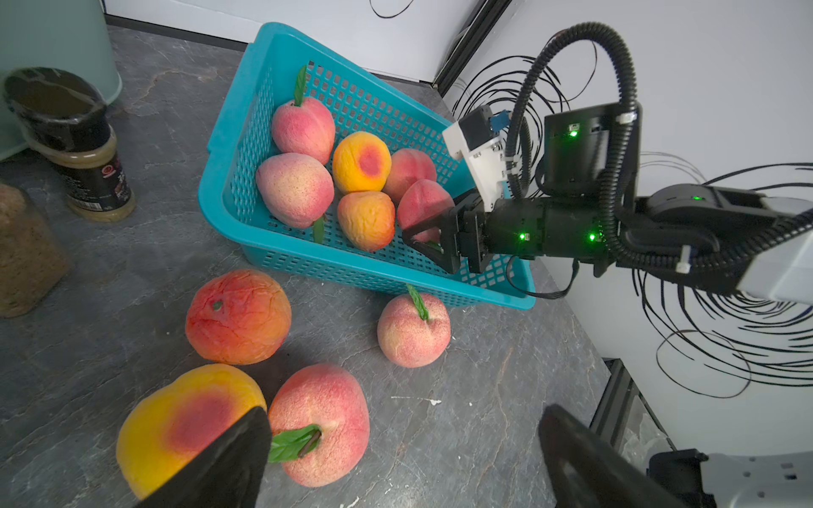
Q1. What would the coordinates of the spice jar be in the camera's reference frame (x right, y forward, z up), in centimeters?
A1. (-20.3, 18.0, 6.6)

